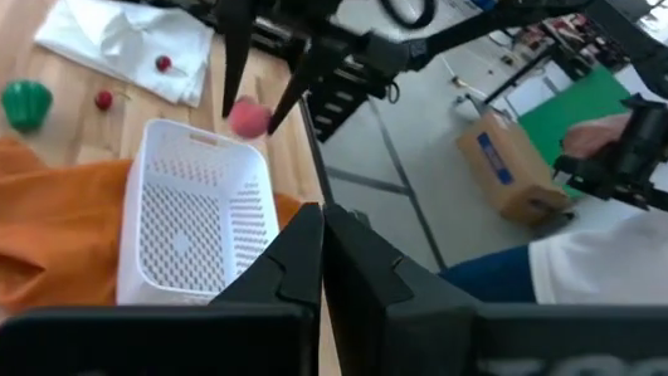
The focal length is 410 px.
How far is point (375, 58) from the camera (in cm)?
32.6
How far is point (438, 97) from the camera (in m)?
4.02
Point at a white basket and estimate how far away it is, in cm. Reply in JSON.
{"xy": [200, 214], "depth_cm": 50.1}
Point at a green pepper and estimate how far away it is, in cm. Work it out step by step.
Pixel: (27, 98)
Edge pixels: (12, 128), (36, 82)
Apparent span = sqrt((36 - 12)**2 + (128 - 82)**2) = 52 px
Real span ~ 5.5 cm
Distance = focal length * real span / apparent span = 410 * 5.5 / 52 = 43.4 cm
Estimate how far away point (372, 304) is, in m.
0.06
